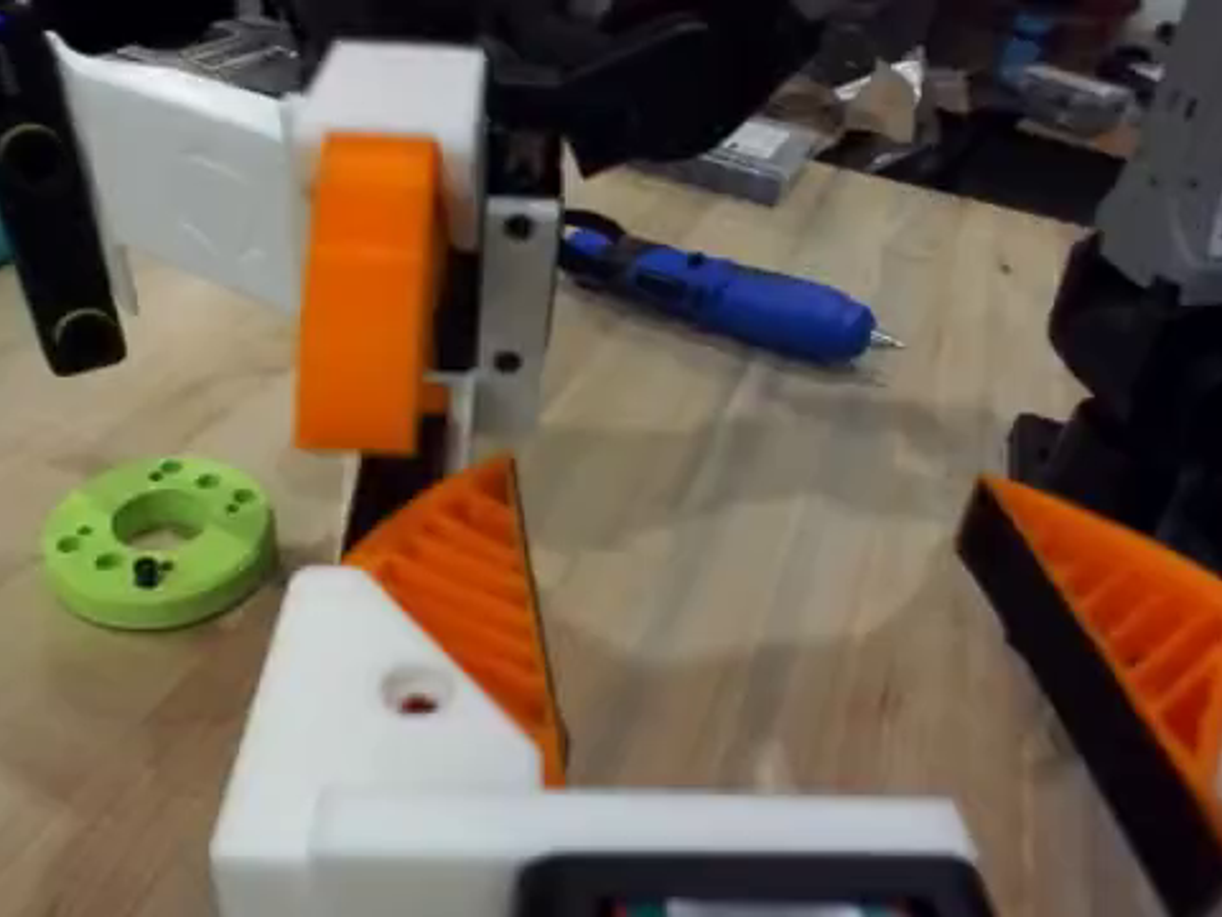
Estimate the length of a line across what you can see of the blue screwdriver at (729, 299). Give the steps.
True size ≈ 4.2 cm
Edges: (720, 331), (740, 265)
Size in pixels = √((740 − 720)² + (331 − 265)²) = 69 px
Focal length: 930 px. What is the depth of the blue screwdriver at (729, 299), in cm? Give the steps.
Distance = focal length × true size / size in pixels = 930 × 4.2 / 69 = 56.6 cm
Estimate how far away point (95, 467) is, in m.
0.430
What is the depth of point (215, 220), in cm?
26.8
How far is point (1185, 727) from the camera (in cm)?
11.9
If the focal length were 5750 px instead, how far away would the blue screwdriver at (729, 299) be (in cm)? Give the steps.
Distance = focal length × true size / size in pixels = 5750 × 4.2 / 69 = 350.0 cm
